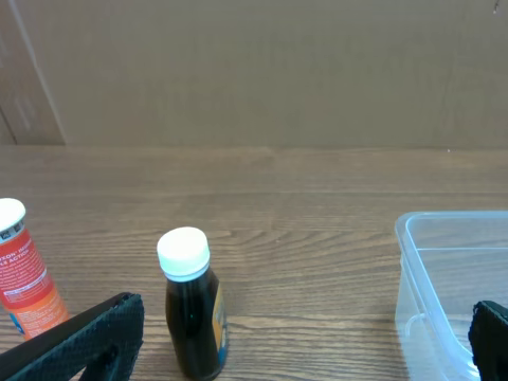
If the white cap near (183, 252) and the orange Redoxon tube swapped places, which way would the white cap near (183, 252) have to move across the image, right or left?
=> left
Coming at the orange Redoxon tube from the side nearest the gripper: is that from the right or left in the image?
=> right
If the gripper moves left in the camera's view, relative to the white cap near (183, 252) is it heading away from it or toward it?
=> toward it
